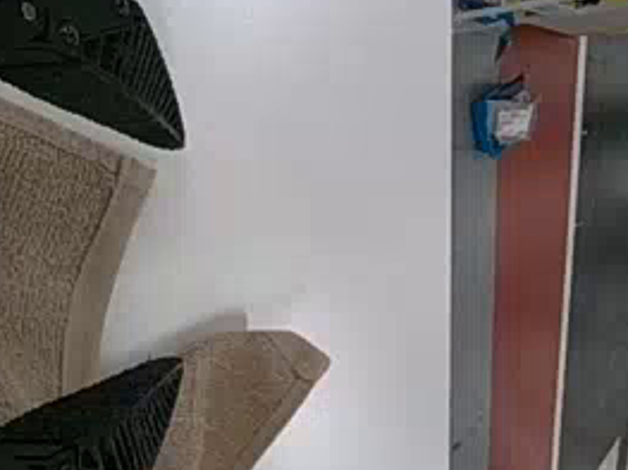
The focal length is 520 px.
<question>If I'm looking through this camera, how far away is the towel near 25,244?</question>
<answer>about 20.9 centimeters</answer>
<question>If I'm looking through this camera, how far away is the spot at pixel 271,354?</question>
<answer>about 26.4 centimeters</answer>
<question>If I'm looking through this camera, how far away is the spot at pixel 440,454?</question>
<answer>about 44.1 centimeters</answer>
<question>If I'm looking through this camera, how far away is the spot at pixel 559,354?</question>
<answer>about 284.0 centimeters</answer>
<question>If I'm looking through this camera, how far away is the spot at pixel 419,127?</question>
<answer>about 36.5 centimeters</answer>
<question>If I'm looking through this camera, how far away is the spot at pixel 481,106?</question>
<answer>about 184.3 centimeters</answer>
